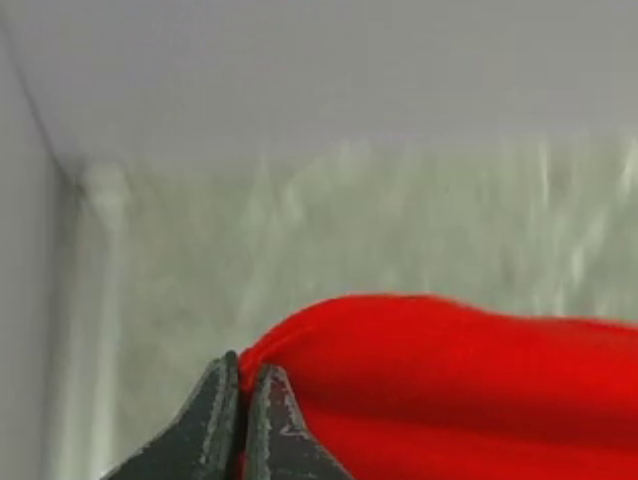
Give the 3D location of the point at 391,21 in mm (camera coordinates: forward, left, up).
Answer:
(564, -49, 151)

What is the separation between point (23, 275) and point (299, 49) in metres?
0.253

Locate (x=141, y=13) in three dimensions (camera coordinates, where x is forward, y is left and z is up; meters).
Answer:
(0.547, 0.122, 0.154)

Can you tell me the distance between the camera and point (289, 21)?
55.9cm

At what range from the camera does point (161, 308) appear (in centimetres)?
58.1

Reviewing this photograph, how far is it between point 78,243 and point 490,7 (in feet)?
1.148

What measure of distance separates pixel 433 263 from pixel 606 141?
0.194 m

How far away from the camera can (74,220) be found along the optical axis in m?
0.627

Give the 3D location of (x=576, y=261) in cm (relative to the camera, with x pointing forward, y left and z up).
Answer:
(61.0, -19.4, -1.7)

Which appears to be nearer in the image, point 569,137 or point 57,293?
point 57,293

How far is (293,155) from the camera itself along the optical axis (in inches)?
26.03

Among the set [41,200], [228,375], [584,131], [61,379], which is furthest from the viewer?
[584,131]

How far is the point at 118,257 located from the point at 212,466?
530 millimetres

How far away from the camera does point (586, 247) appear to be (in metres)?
0.617

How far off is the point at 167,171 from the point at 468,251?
9.79 inches

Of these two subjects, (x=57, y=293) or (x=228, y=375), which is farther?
(x=57, y=293)

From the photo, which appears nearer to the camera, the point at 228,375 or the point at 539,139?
the point at 228,375

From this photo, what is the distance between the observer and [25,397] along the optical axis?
0.520 meters

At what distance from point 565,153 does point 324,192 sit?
0.666 feet

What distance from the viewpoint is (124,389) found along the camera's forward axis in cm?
54.5

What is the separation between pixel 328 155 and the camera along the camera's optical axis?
661mm

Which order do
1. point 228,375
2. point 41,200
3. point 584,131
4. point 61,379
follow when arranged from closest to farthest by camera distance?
point 228,375
point 61,379
point 41,200
point 584,131

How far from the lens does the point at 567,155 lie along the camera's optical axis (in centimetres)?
66.6
